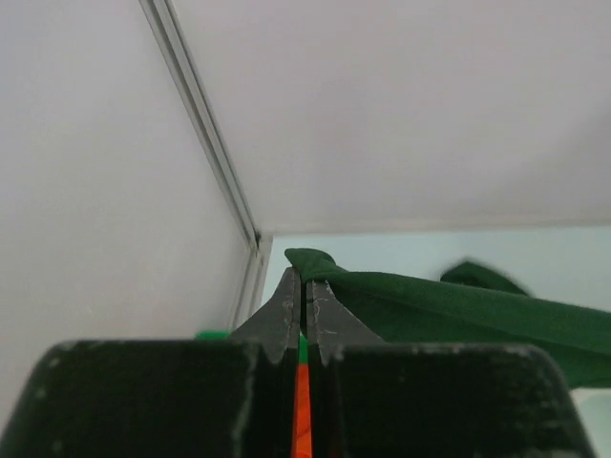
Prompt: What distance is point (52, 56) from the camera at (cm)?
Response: ~37.0 cm

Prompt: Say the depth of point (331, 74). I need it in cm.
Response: ~57.5 cm

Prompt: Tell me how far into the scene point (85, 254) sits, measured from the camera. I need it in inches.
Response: ~16.1 in

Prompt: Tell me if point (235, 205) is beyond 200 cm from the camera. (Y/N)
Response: N

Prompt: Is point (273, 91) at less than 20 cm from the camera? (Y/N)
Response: N

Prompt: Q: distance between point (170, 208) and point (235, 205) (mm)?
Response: ~221 mm

